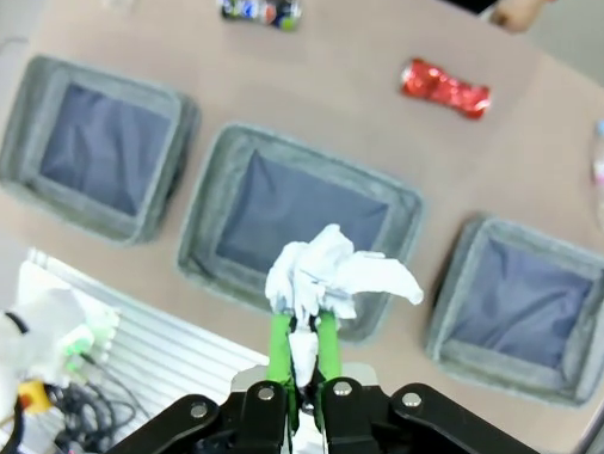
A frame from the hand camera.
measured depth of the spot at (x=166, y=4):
607 millimeters
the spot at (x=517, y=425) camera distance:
624 millimeters
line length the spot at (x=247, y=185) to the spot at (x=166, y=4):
323 millimeters
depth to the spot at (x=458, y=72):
586 millimeters
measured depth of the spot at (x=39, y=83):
590 millimeters
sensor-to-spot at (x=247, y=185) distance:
614 millimeters
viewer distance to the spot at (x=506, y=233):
557 millimeters
